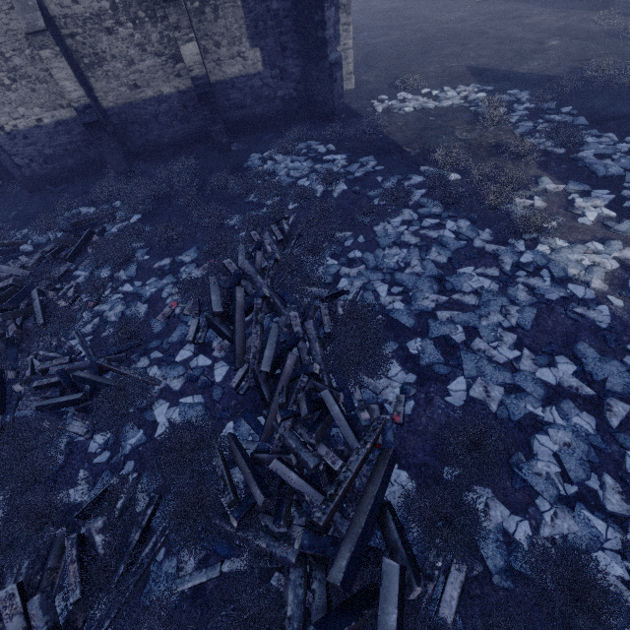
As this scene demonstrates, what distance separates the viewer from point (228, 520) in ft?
15.6

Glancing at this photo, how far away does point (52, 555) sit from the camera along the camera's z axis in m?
4.67

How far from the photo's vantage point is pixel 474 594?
4.00m

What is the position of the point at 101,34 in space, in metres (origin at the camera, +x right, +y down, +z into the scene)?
(-7.38, -9.70, 10.91)

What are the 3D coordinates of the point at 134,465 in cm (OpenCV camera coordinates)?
(-323, 268, 563)

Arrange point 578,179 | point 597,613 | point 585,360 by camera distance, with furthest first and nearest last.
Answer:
point 578,179 > point 585,360 > point 597,613

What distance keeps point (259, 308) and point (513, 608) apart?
5989mm

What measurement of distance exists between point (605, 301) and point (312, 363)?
606 centimetres

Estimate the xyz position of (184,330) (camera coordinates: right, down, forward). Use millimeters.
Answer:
(-3070, 359, 7414)

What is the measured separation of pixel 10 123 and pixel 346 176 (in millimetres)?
12968

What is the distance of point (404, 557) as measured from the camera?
4.05 metres

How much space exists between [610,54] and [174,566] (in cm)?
2377

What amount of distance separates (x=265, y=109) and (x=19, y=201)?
445 inches

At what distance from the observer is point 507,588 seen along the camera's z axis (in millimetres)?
3949

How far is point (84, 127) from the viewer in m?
12.6

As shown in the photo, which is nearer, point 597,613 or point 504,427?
point 597,613

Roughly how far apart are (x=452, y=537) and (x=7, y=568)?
6.56m

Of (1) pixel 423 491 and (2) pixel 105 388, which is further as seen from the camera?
(2) pixel 105 388

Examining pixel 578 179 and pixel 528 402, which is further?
pixel 578 179

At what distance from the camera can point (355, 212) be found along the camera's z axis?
8883 millimetres

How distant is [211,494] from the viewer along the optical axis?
5.07 m

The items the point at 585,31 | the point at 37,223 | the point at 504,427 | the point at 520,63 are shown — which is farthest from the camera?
the point at 585,31

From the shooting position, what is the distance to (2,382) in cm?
693
